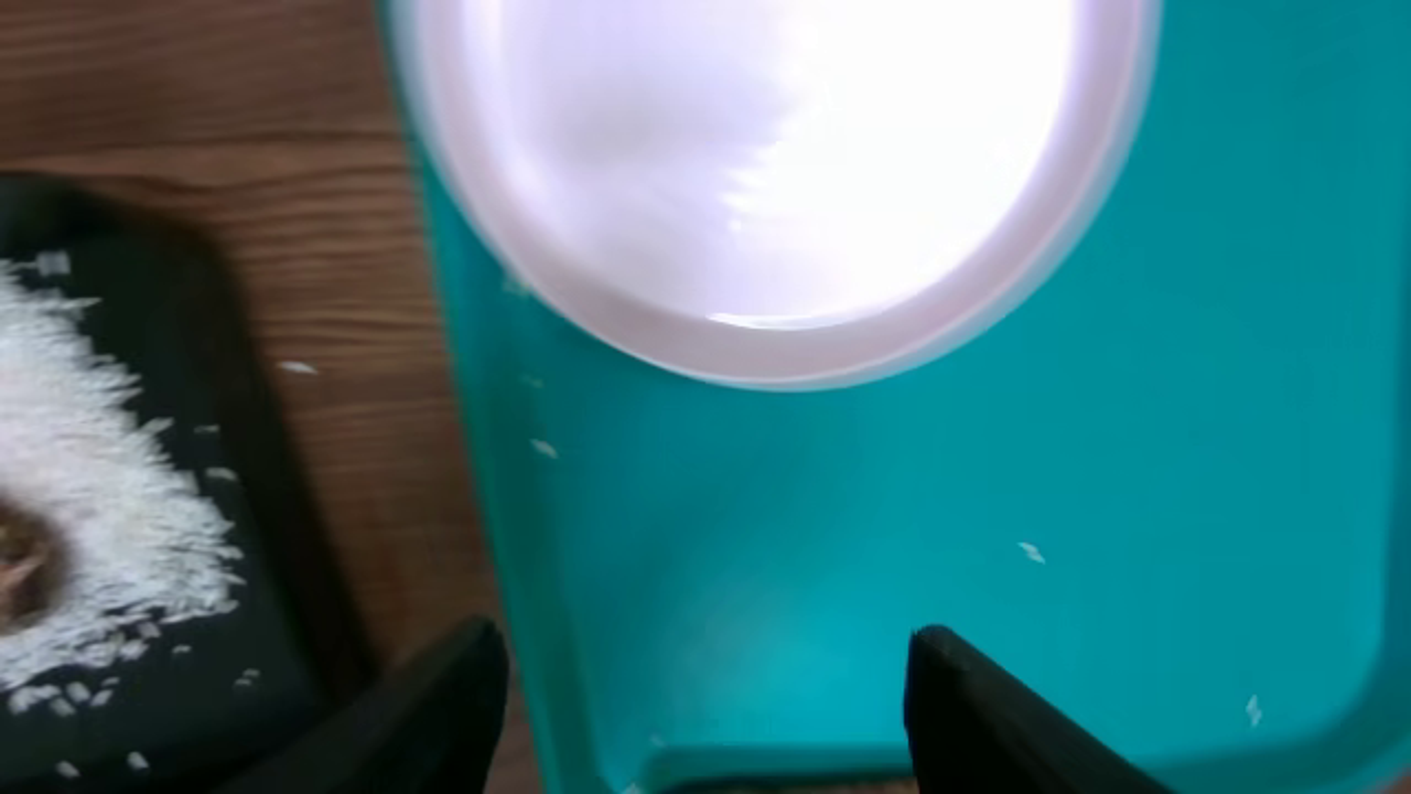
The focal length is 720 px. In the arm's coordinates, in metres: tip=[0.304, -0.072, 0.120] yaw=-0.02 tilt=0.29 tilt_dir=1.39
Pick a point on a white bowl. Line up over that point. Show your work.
White bowl: pixel (781, 179)
Where the gripper would land: (684, 438)
Error right in the picture ≈ 0.026 m
Error up in the picture ≈ 0.077 m
Picture right, in the arm's axes = (cos(yaw), sin(yaw)) = (cos(-0.02), sin(-0.02)) = (1.000, -0.020)
Picture up, in the arm's axes = (-sin(yaw), cos(yaw)) = (0.020, 1.000)
Move = error right × picture right + error up × picture up = 0.026 × (1.000, -0.020) + 0.077 × (0.020, 1.000) = (0.028, 0.076) m
Target = tip + move = (0.304, -0.072) + (0.028, 0.076) = (0.332, 0.004) m
Length of the move = √(0.028² + 0.076²) = 0.081 m
Lined up already (within 0.02 m)? 0.081 ≥ 0.02, so no
